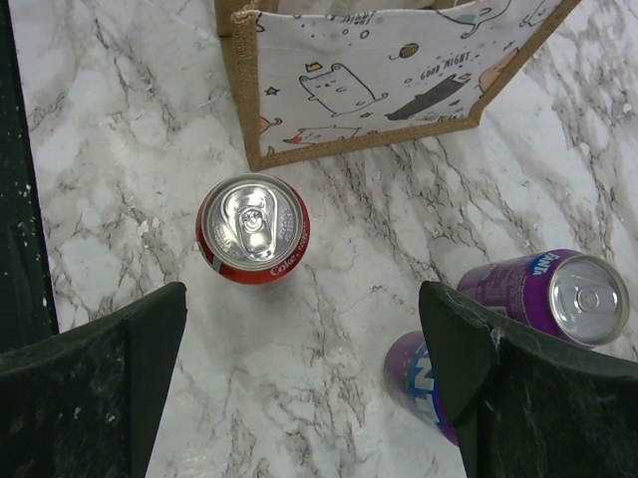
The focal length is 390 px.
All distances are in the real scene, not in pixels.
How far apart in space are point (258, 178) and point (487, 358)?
15.9cm

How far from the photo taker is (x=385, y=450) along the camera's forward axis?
1.017 ft

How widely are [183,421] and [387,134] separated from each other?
28.6 cm

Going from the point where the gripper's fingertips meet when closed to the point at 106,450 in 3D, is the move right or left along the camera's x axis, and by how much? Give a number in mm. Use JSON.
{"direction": "left", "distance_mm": 44}

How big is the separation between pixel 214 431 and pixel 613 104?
19.20 inches

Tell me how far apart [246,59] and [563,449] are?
21.1 centimetres

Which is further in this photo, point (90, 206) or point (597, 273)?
point (90, 206)

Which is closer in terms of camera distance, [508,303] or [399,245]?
[508,303]

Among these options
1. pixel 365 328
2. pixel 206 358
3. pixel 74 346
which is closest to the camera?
pixel 74 346

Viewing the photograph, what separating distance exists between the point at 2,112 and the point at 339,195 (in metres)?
0.283

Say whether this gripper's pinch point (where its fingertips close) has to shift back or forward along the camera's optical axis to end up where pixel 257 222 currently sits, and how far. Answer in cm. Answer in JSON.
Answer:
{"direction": "forward", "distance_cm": 6.1}

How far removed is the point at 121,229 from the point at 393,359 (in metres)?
0.236

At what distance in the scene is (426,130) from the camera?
354mm

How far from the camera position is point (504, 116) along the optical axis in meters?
0.378

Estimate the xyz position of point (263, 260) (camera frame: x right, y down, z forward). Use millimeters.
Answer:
(-30, 10, 207)

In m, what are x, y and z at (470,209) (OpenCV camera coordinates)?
(0.135, -0.028, 0.356)

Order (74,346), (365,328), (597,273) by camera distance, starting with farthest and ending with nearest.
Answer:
(365,328) → (597,273) → (74,346)

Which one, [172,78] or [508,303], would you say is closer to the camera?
[508,303]

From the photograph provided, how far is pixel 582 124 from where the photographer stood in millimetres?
389

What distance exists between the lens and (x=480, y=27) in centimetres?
22.8

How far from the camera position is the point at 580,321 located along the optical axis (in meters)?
0.228

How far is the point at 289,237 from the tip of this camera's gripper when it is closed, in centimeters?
6.7

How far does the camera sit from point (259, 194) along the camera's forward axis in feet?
0.703

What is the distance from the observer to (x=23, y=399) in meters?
0.066

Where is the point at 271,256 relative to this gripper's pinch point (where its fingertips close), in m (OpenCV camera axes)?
(-0.019, -0.010, 0.059)

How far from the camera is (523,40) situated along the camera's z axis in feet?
0.855

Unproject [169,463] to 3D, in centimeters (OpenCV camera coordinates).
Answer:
(-11.2, 16.5, 28.8)
